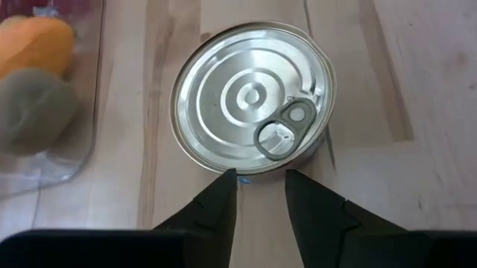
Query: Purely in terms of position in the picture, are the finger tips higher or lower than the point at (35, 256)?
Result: higher
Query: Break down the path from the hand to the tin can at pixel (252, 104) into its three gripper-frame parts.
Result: 0.4 centimetres left / 2.9 centimetres up / 2.4 centimetres forward
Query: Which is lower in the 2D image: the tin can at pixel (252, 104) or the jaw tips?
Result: the jaw tips
